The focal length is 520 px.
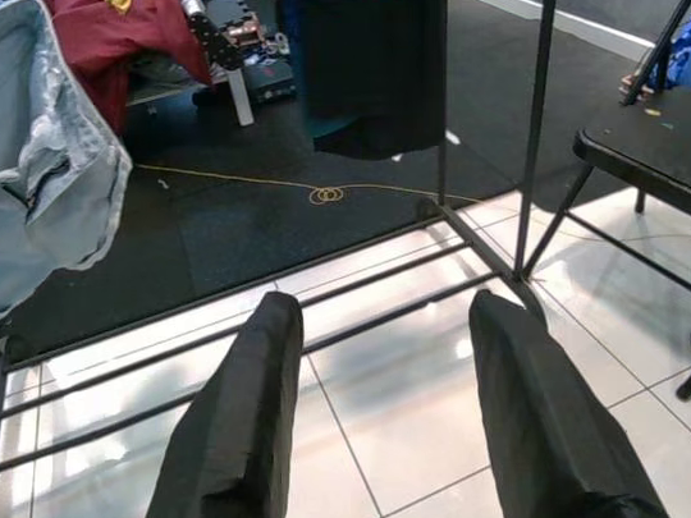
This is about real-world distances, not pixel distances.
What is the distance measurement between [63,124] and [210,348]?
0.64 metres

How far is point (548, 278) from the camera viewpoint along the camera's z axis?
43.73 inches

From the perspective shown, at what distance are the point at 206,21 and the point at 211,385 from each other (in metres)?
1.38

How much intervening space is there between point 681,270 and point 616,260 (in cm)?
12.7

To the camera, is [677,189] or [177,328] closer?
[677,189]

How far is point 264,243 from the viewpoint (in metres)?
1.25

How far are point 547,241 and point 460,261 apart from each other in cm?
19.3

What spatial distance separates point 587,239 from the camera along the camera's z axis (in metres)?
1.18

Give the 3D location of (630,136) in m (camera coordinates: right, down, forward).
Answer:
(0.476, -0.206, 0.862)

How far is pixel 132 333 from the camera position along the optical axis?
3.586 feet

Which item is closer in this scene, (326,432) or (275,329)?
(275,329)

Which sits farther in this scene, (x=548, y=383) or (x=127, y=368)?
(x=127, y=368)

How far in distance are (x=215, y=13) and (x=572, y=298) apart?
118.2 centimetres

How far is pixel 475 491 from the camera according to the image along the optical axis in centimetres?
80.0

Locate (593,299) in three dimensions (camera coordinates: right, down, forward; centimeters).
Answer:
(50.3, 8.3, 105.9)

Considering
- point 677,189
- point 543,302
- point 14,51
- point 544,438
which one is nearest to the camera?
point 544,438

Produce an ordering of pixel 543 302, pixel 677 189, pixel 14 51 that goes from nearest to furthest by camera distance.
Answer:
pixel 14 51
pixel 677 189
pixel 543 302

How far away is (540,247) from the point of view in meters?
1.06

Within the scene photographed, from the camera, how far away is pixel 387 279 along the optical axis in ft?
3.75

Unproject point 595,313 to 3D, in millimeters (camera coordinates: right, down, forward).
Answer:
(495, 109, 1031)

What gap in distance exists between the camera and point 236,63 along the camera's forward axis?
1.35 m

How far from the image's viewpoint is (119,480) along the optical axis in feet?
2.84

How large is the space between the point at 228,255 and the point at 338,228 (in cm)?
27.2
